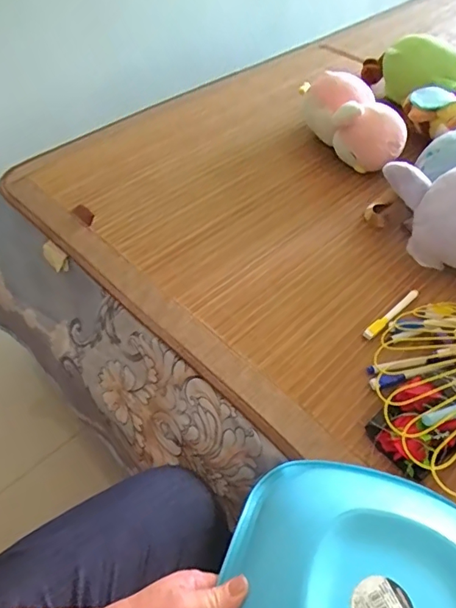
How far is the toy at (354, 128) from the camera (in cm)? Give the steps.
Edges: (313, 80), (394, 160)
Real size ≈ 20.8 cm
Size in pixels = √((394 − 313)² + (160 − 80)²) = 114 px
Focal length ≈ 460 px
Depth = focal length × real size / size in pixels = 460 × 20.8 / 114 = 83.9 cm
